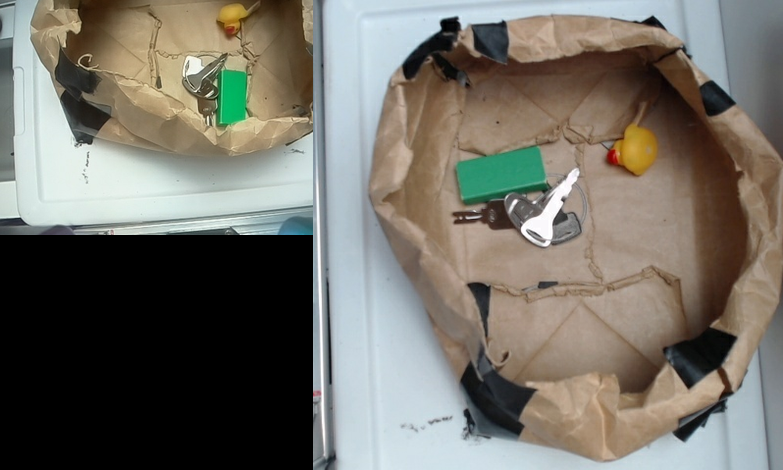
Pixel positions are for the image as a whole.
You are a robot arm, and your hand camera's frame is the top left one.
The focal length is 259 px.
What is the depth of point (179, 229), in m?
0.287
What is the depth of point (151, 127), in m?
0.212
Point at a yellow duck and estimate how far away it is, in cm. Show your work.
Position in the image: (230, 16)
Opposite edges: (226, 5), (244, 18)
Size in the image = √((244 - 226)² + (18 - 5)²) = 22 px
True size ≈ 2.4 cm
Distance from the camera = focal length × true size / size in the image = 259 × 2.4 / 22 = 28.3 cm
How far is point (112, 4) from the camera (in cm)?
30.3
